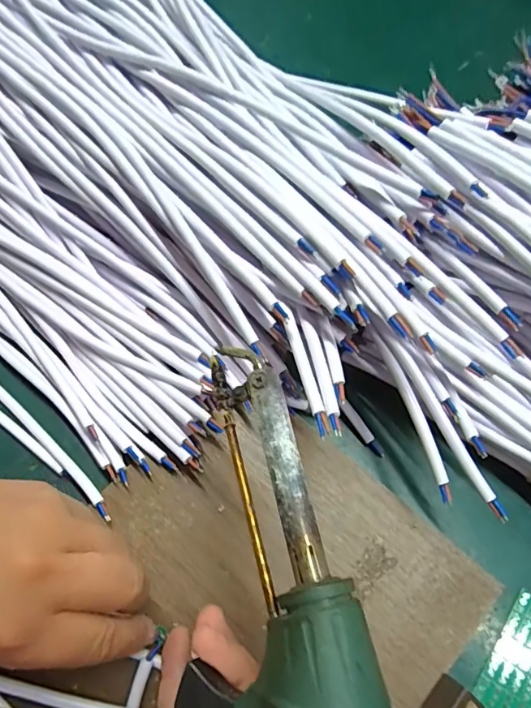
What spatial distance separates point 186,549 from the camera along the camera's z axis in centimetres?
25.2

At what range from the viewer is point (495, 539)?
0.267 meters

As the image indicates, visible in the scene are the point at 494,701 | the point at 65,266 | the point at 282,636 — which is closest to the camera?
the point at 282,636

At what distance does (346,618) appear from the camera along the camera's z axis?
0.478 feet

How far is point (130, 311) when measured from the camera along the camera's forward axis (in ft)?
0.972

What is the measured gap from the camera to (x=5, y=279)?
31.2 centimetres

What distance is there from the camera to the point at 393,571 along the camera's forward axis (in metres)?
0.249

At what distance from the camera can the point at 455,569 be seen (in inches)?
9.83

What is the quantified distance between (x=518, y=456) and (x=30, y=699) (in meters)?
0.274

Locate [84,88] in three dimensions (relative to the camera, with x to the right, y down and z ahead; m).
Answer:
(-0.112, -0.158, 0.328)

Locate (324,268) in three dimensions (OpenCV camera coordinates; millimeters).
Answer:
(28, -37, 237)

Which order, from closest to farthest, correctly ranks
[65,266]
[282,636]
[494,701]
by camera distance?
[282,636] < [494,701] < [65,266]

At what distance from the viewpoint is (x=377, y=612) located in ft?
0.786

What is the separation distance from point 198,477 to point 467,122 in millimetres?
238

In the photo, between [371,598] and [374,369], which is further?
[374,369]

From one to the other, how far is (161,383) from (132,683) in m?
0.155

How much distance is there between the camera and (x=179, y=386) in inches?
10.76

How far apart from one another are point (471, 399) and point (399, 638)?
0.135m

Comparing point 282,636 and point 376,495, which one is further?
point 376,495

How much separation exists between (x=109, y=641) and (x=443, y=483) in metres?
0.170

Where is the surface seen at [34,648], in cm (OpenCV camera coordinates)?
(-8.8, 11.3, 17.0)

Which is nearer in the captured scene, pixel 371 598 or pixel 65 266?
pixel 371 598

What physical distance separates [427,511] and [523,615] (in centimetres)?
7.4
